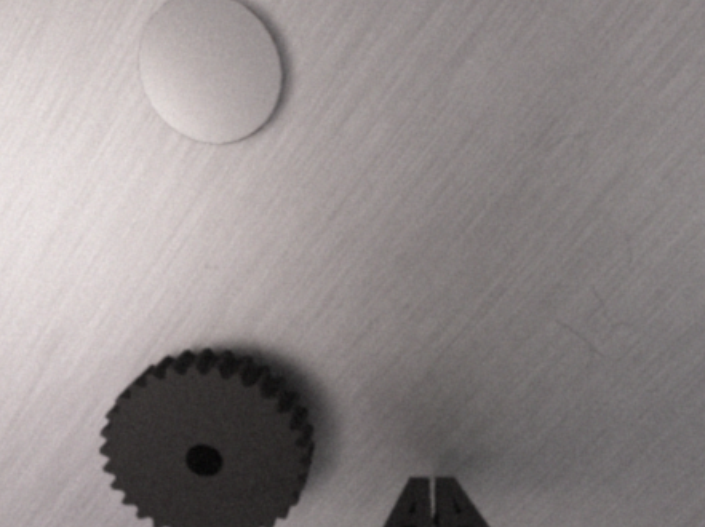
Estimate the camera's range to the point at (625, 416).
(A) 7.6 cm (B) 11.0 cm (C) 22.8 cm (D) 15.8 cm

(B) 11.0 cm

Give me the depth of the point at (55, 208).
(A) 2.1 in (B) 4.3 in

(B) 4.3 in

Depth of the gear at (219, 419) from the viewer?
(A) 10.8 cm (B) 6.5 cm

(A) 10.8 cm

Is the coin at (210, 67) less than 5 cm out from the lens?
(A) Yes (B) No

(B) No

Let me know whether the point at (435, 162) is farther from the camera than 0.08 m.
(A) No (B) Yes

(B) Yes

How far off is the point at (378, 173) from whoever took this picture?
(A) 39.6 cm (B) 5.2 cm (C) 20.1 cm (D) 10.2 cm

(D) 10.2 cm

